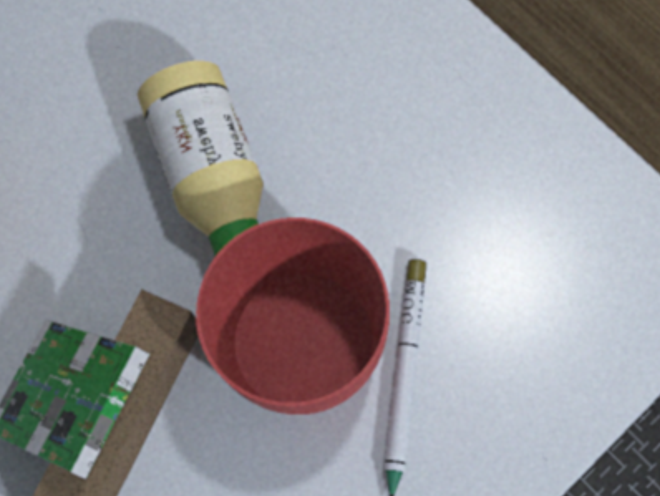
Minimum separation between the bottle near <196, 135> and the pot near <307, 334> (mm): 10
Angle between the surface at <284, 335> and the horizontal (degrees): 0
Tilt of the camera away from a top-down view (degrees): 17
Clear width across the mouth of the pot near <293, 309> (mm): 97
